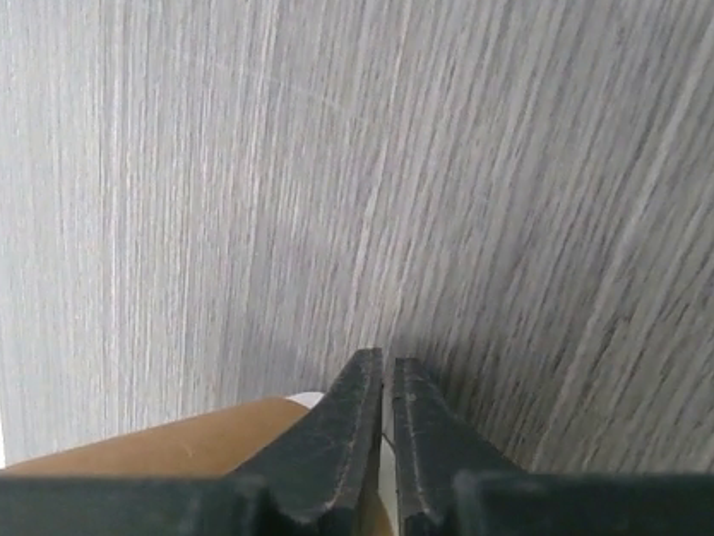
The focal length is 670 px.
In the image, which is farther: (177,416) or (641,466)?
(177,416)

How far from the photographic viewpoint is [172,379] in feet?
0.79

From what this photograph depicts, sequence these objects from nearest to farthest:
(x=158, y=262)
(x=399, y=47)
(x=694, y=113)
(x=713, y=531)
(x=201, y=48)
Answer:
(x=713, y=531)
(x=694, y=113)
(x=399, y=47)
(x=201, y=48)
(x=158, y=262)

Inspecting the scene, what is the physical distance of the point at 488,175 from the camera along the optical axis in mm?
126

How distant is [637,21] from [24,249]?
30.1 cm

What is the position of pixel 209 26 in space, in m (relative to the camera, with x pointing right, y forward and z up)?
(-0.039, 0.182, 0.064)

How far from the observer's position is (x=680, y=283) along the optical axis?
103 millimetres

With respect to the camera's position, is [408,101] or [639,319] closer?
[639,319]

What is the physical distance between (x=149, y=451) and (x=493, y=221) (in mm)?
81

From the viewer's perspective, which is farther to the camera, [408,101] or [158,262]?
[158,262]

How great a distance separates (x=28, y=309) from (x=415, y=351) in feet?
0.85

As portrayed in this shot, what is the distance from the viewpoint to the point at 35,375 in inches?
13.94

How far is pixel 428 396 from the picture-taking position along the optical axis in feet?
0.38

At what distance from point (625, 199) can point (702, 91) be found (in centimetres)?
2.0

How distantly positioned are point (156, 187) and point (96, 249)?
0.06 m

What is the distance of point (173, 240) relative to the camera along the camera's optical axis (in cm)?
21.9

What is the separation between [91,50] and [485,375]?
0.589ft

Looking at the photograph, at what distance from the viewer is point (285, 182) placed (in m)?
0.17

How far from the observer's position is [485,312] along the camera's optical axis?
13.3 cm

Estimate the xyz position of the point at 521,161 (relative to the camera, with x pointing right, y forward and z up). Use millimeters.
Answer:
(30, 120, 19)

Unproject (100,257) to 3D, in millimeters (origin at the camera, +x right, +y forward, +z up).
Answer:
(-98, 263, 4)

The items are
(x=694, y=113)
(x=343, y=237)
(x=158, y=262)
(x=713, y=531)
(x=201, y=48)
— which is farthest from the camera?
(x=158, y=262)

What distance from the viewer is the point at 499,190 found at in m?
0.12
